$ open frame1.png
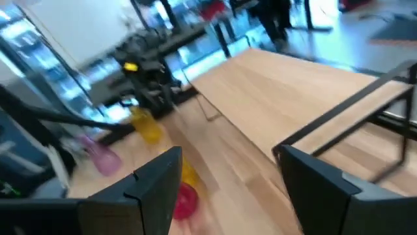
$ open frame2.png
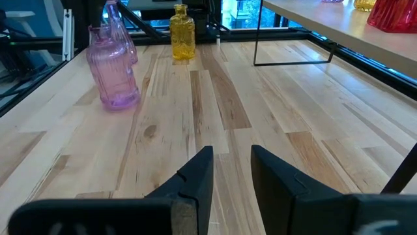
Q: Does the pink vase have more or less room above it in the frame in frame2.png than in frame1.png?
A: Less.
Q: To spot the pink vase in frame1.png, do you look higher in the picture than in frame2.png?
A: No.
